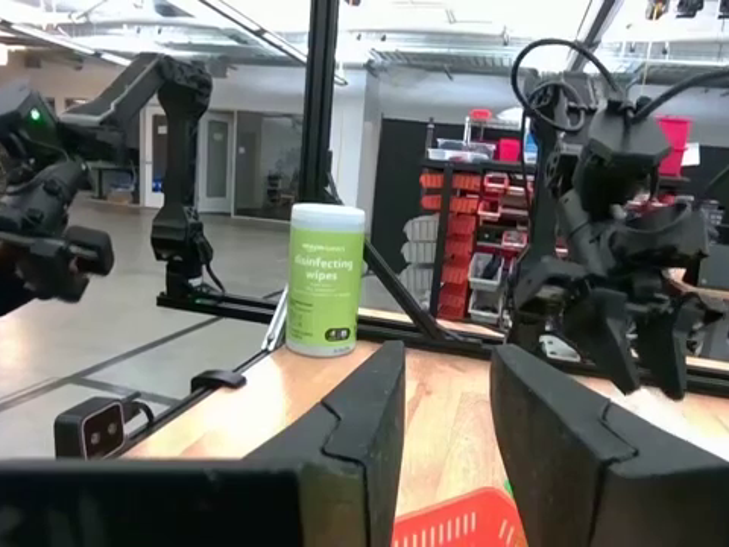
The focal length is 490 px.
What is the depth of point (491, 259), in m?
2.762
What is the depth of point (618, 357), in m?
0.360
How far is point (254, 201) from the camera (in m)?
5.459
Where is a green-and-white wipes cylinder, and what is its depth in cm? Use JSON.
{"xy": [322, 277], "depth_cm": 68.0}
